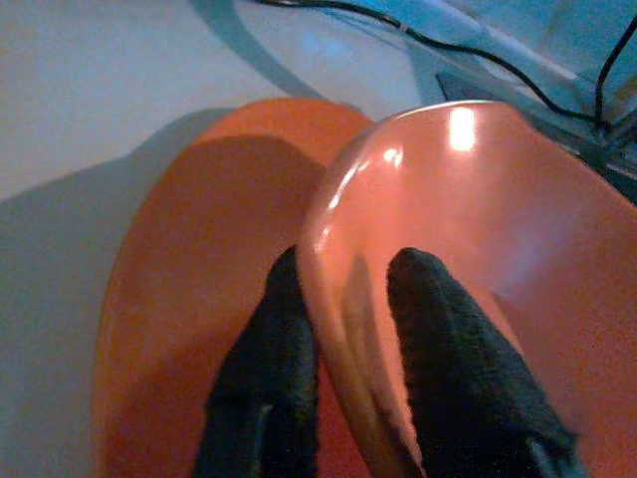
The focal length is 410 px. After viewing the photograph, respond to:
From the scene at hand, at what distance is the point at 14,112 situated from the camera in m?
0.148

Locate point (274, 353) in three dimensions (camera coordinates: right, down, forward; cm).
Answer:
(-0.7, 1.6, 6.2)

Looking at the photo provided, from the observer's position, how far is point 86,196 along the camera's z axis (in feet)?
0.460

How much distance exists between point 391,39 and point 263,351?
37.1 centimetres

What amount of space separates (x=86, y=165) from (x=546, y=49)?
45.3 cm

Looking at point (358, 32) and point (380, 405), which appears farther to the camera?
point (358, 32)

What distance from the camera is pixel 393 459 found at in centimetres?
6.3

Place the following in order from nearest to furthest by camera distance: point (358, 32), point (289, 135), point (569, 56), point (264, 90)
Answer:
point (289, 135), point (264, 90), point (358, 32), point (569, 56)

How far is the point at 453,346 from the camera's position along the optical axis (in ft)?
0.212

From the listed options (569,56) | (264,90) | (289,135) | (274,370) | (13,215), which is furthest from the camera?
(569,56)

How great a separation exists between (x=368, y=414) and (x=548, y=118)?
46.5cm

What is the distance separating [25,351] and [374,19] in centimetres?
37.4

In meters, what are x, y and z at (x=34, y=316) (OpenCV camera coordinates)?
(-0.078, 0.019, 0.110)

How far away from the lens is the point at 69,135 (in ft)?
0.501

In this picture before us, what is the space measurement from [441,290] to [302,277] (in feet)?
0.087

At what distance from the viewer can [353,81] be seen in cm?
28.6

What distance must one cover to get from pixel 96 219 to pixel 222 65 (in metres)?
0.132

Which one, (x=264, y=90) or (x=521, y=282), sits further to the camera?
(x=264, y=90)

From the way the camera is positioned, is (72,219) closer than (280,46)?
Yes

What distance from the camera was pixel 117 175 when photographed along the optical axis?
0.151 meters

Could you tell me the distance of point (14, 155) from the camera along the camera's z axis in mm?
138

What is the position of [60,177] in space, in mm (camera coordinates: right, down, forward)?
(-92, -24, 141)

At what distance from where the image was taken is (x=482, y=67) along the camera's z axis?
411mm
